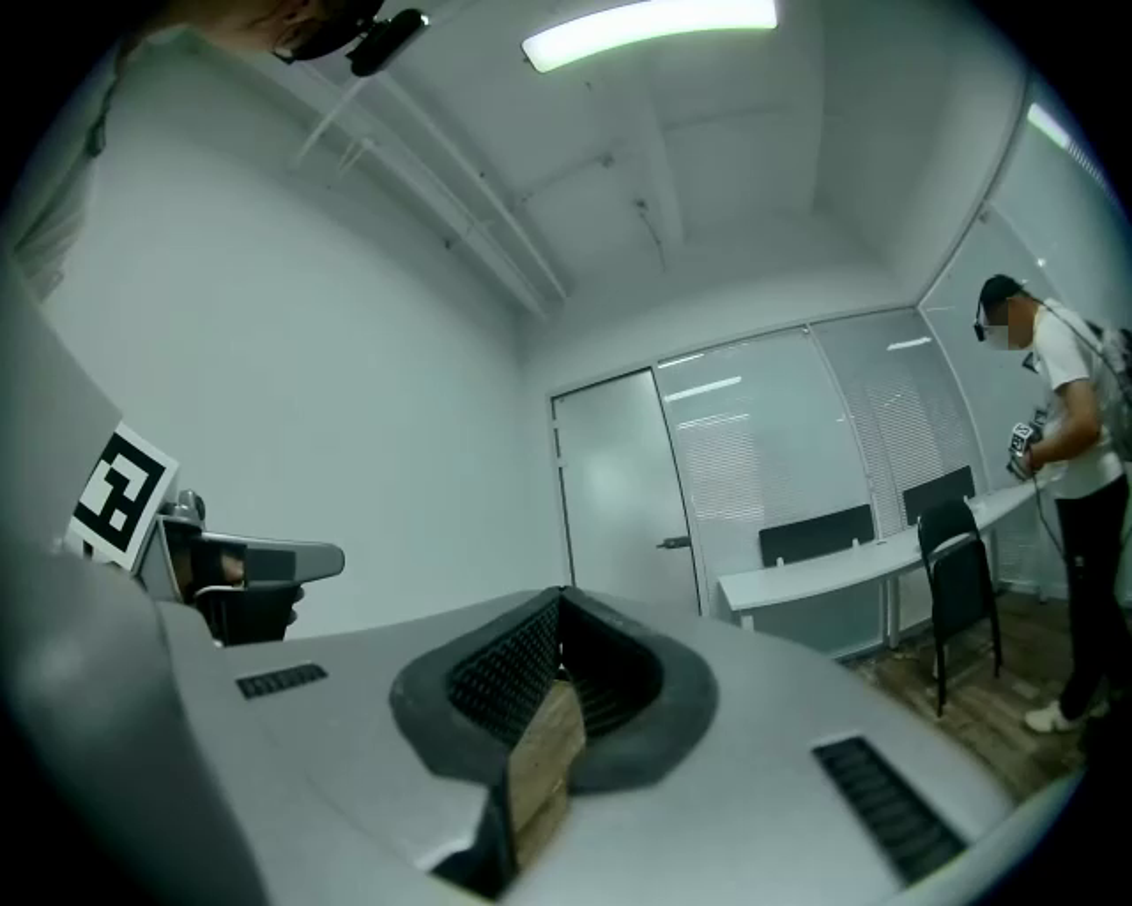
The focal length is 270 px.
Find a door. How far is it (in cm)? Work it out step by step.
Location: (618, 487)
Opposite edges: (564, 505), (679, 488)
Size in pixels = sqrt((679 - 564)^2 + (505 - 488)^2) = 116 px
Actual size: about 88.7 cm
Distance = focal length * actual size / size in pixels = 270 * 88.7 / 116 = 206.5 cm
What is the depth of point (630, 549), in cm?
183.3
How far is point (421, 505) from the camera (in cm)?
125.0
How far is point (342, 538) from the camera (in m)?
0.85
